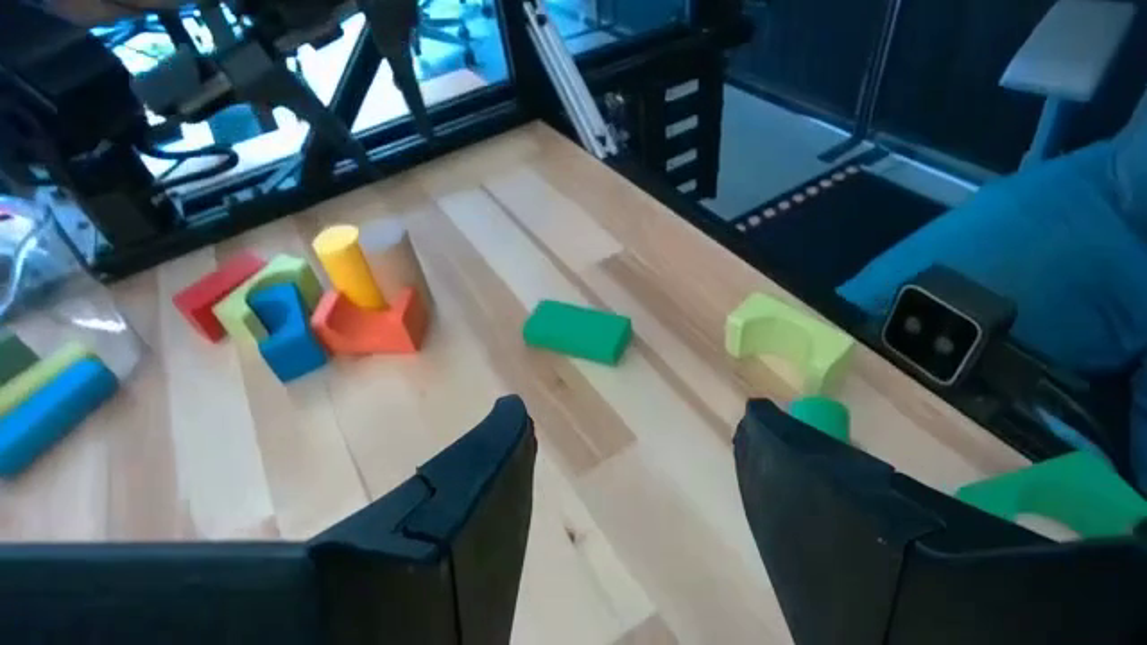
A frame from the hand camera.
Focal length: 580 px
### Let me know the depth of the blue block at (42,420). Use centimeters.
33.5

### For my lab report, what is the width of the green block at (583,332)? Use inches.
1.2

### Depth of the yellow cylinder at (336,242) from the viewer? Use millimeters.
353

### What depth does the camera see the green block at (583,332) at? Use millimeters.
342

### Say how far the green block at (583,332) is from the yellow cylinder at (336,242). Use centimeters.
16.1

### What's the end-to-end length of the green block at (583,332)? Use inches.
2.5

